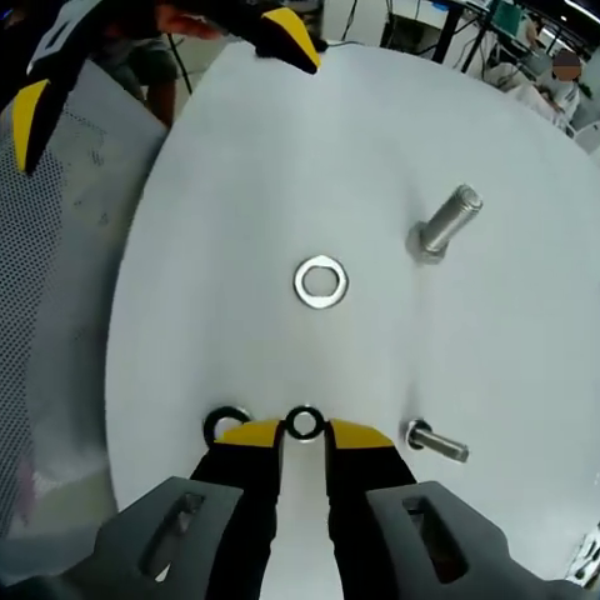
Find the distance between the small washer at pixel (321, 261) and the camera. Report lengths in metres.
0.174 m
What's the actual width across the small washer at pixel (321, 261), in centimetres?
3.4 cm
